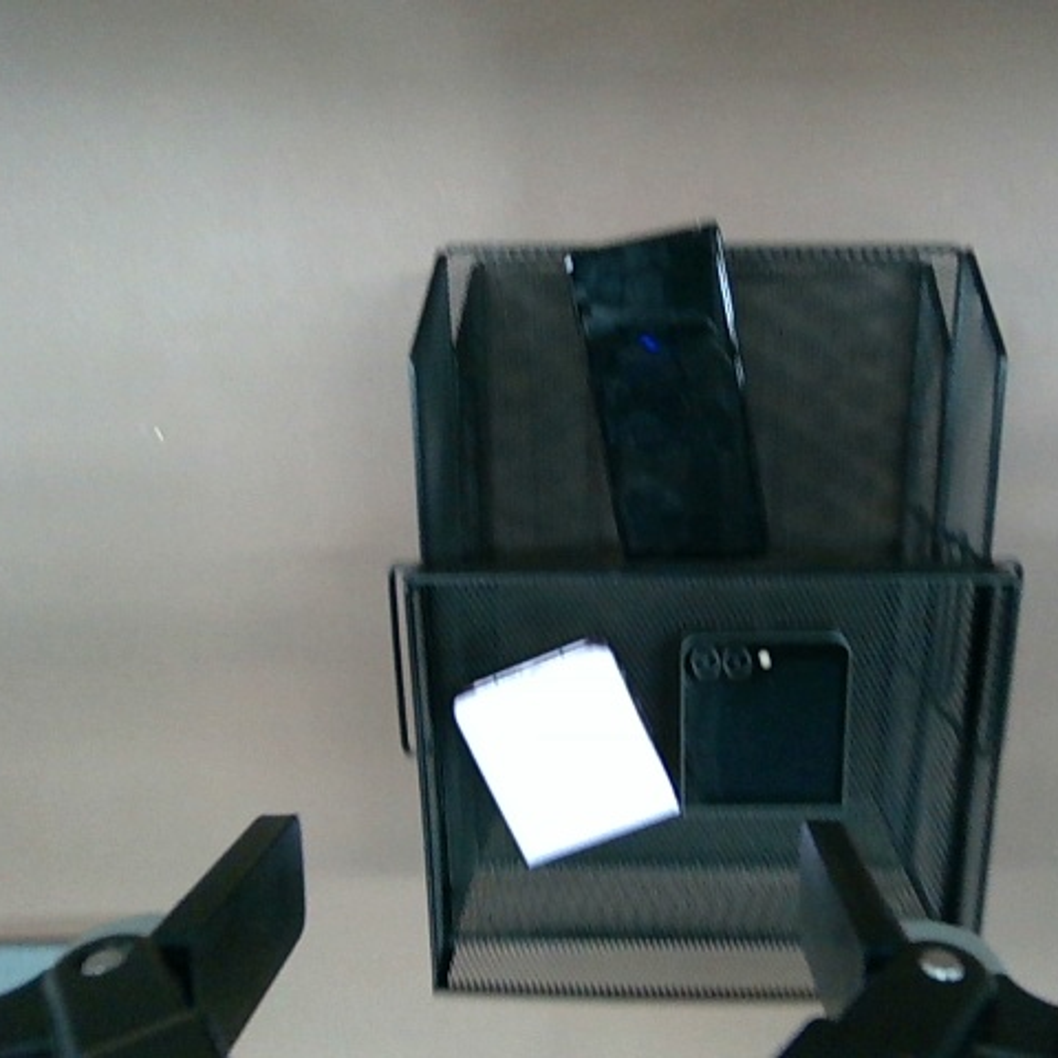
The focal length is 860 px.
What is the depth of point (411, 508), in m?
0.491
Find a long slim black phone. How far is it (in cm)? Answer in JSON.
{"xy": [651, 296], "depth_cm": 38.2}
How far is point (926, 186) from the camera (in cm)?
44.3
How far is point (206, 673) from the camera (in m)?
0.519
